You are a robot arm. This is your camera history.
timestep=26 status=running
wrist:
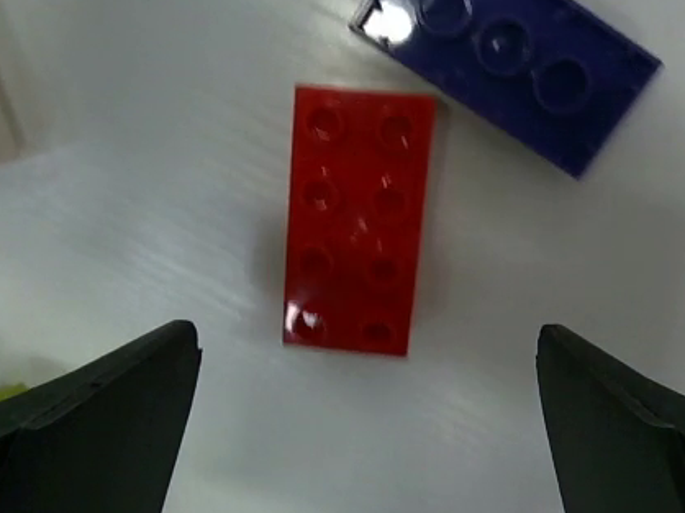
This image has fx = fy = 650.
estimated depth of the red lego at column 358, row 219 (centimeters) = 15
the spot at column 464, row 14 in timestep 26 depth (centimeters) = 14
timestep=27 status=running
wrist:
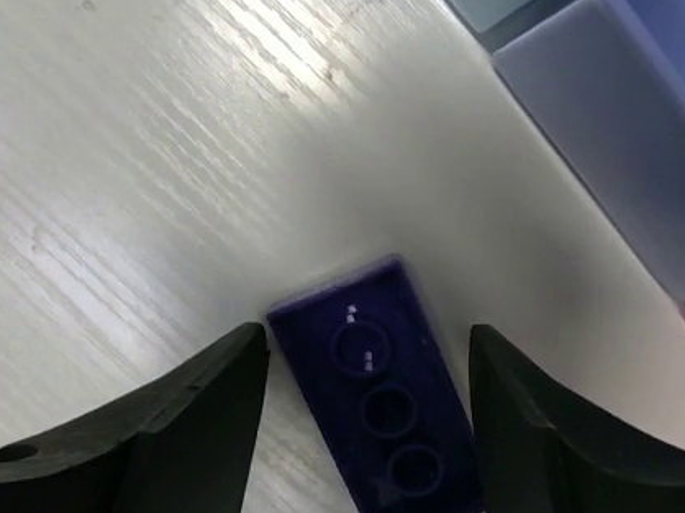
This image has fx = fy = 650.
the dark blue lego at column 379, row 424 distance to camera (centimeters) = 15
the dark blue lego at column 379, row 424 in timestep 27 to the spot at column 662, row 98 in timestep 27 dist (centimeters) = 10
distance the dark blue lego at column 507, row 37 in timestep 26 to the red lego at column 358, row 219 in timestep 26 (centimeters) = 5
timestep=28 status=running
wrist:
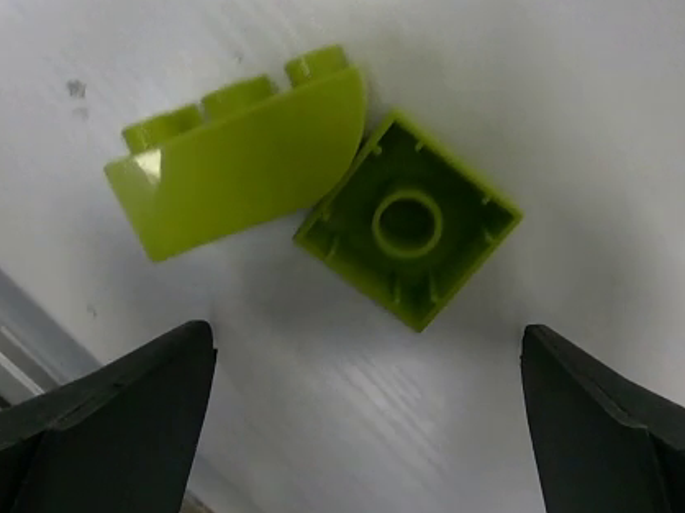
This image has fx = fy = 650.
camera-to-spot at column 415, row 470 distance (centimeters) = 16
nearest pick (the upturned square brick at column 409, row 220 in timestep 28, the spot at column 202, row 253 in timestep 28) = upturned square brick at column 409, row 220 in timestep 28
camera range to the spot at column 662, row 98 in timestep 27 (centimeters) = 7
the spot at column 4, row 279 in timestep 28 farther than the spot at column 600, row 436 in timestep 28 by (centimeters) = 7
